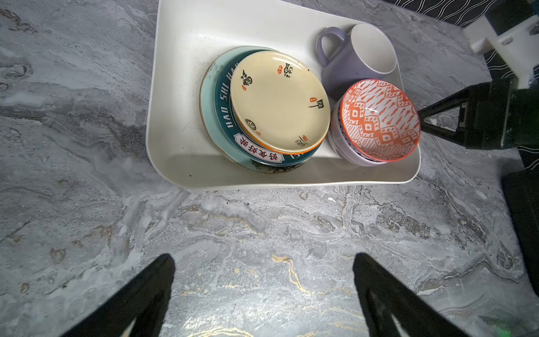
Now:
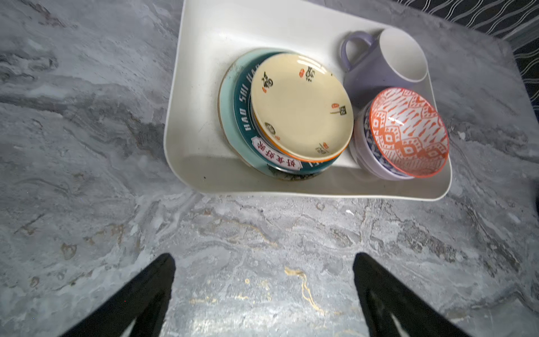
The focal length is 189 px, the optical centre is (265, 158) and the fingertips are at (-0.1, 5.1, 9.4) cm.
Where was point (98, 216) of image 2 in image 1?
[85, 220]
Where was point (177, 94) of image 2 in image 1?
[157, 95]
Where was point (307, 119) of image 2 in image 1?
[287, 114]
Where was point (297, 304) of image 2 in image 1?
[285, 288]
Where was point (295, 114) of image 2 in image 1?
[275, 110]
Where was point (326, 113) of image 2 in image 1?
[304, 107]
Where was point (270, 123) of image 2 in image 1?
[251, 120]
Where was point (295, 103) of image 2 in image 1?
[274, 99]
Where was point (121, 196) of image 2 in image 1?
[107, 199]
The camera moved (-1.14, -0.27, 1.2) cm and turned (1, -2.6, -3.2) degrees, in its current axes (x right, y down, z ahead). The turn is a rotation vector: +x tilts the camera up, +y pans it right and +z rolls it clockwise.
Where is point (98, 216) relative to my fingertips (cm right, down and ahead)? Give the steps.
In image 1: (85, 220)
Lens distortion: small
With the camera's turn undone = (85, 220) rotated by (-1, 2.6, 3.2) degrees = (97, 211)
Parallax in y = 211 - 216 = -5 px, too small to triangulate
Depth by eye ≈ 21.2 cm
Right of the camera ≈ -18.8 cm
Down from the camera ≈ 6.1 cm
Offset = (right, down, depth) - fingertips = (-18.8, 6.1, 21.2) - (-0.1, 5.1, 9.4) = (-18.7, 1.0, 11.8) cm
Is that point where the fingertips would close? no
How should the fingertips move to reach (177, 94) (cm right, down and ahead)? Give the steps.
In image 1: (157, 95)
Lens distortion: small
With the camera's turn undone = (157, 95) rotated by (-1, 2.6, 3.2) degrees = (172, 95)
Parallax in x = 172 - 177 = -5 px, too small to triangulate
Depth by eye ≈ 20.2 cm
Right of the camera ≈ -9.4 cm
Down from the camera ≈ -6.4 cm
Offset = (right, down, depth) - fingertips = (-9.4, -6.4, 20.2) - (-0.1, 5.1, 9.4) = (-9.3, -11.5, 10.8) cm
Is that point where the fingertips would close? no
